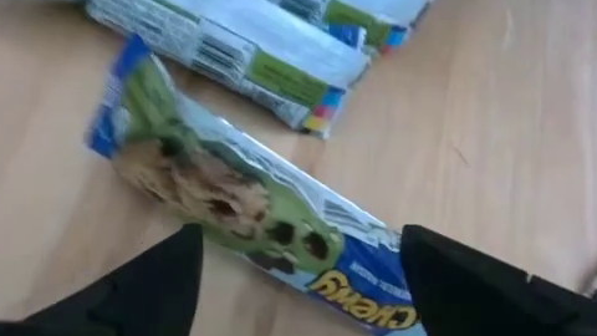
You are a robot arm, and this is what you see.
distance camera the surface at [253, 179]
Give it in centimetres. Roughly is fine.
Its depth is about 10 centimetres.
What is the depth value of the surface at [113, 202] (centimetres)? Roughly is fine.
12 centimetres from the camera.
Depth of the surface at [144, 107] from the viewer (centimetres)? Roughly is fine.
10 centimetres.
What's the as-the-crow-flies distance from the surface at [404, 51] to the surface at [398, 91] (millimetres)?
Roughly 20 millimetres.
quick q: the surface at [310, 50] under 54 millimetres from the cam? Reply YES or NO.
NO.
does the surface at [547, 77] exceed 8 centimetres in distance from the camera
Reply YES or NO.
YES.
